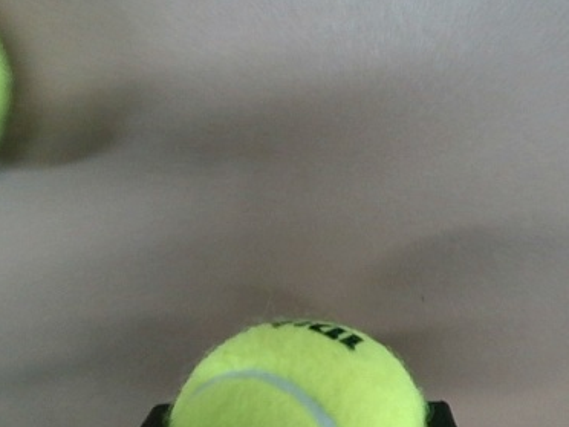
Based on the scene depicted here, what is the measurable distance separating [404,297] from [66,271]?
0.389 feet

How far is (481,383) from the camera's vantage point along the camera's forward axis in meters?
0.213

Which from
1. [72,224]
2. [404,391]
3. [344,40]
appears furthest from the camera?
[72,224]

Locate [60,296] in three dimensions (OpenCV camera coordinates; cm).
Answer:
(-7.9, 2.9, 21.7)

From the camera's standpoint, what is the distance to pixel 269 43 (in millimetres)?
187

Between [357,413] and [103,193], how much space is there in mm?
119

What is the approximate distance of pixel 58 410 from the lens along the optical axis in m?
0.230

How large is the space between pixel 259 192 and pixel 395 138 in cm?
4.8

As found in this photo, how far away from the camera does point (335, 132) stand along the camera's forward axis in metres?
0.192

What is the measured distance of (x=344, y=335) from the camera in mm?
153

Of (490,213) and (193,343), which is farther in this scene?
(193,343)

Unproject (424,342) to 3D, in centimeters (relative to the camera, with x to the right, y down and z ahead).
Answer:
(5.1, 4.6, 21.0)

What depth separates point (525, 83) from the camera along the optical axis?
18.3 cm

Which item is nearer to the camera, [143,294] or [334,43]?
[334,43]

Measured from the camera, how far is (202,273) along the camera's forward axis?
210 mm

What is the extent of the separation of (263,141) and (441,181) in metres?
0.060

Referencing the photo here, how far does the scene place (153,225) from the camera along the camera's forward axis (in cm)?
20.6

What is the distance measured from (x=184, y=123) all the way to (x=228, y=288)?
2.32 inches

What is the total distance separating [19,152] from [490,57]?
0.156 m

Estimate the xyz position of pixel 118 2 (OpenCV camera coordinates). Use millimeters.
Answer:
(-51, -65, 187)

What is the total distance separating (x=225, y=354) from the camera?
145 millimetres

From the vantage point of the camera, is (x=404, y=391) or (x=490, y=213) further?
(x=490, y=213)

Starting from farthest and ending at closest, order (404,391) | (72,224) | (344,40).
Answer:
1. (72,224)
2. (344,40)
3. (404,391)
